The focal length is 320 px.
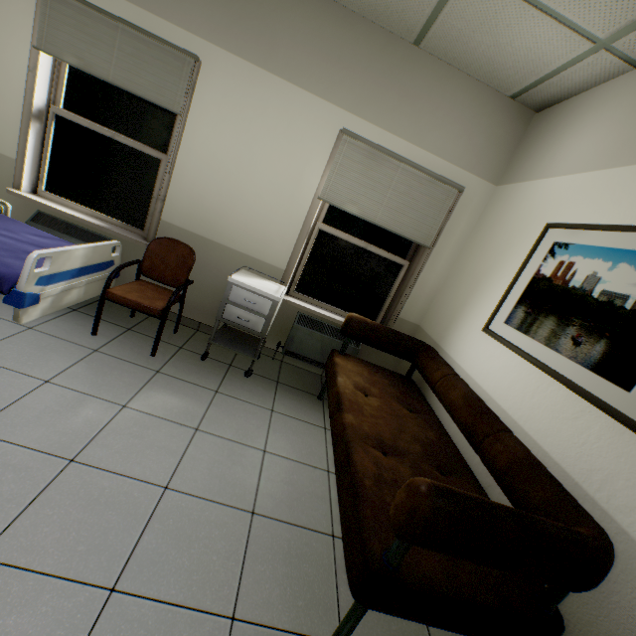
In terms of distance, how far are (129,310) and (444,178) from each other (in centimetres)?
347

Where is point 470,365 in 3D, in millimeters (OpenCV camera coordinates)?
(1218, 377, 2539)

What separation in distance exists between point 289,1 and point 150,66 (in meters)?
1.32

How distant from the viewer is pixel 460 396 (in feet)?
7.39

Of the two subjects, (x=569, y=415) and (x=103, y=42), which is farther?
(x=103, y=42)

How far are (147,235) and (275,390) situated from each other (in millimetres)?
2034

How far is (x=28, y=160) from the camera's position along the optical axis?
3.01 meters

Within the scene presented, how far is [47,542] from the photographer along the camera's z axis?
1.32 metres

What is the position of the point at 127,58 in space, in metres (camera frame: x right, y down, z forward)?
(-1.65, -2.25, 2.75)

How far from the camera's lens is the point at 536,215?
247 cm

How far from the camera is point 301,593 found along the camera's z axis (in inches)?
60.4

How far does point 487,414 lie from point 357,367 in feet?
3.90

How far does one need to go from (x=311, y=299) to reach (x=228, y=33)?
8.25 feet

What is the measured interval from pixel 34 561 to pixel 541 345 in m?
2.71

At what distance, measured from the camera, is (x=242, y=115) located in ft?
9.67

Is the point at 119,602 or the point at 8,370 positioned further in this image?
the point at 8,370

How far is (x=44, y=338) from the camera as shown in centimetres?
244

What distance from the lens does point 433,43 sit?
8.72 feet

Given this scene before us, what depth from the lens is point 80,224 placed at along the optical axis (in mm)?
3199

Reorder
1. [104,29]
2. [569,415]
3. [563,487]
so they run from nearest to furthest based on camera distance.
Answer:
1. [563,487]
2. [569,415]
3. [104,29]

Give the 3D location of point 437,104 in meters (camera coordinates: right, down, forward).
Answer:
(1.12, -1.99, 2.96)

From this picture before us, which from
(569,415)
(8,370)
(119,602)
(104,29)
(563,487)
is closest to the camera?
(119,602)

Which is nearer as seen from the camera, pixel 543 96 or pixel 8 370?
pixel 8 370
